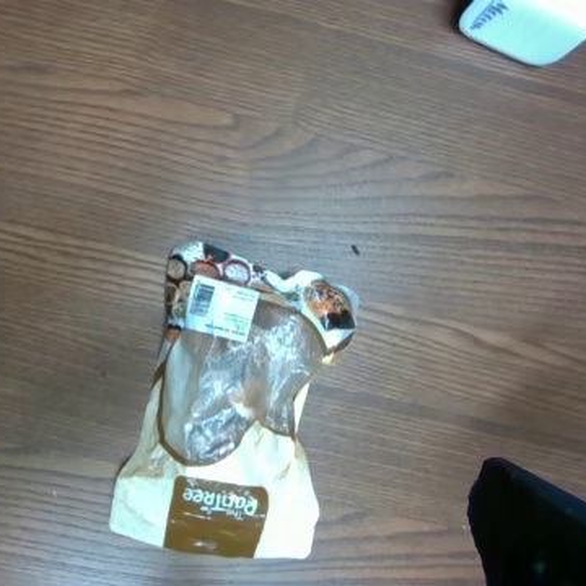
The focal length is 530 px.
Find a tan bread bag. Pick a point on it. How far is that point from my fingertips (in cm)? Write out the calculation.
Where the fingertips would meet: pixel (211, 482), depth ≈ 9.5 cm
Tan bread bag: pixel (215, 490), depth ≈ 37.4 cm
Ahead = object depth - fingertip depth = 37.4 - 9.5 = 27.9 cm
Right of the fingertips ≈ 0.0 cm
Down from the fingertips ≈ 10.5 cm
Distance = √(ahead² + right² + down²) = √(27.9² + 0.0² + 10.5²) = 29.8 cm
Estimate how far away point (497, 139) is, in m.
0.431
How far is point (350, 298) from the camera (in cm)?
41.4
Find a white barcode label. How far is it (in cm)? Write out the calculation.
Location: (222, 301)
Opposite edges: (189, 300), (250, 316)
Size in pixels = √((250 - 189)² + (316 - 300)²) = 63 px
Physical size ≈ 4.6 cm
Depth = focal length × physical size / size in pixels = 530 × 4.6 / 63 = 38.7 cm
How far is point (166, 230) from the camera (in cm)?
40.4
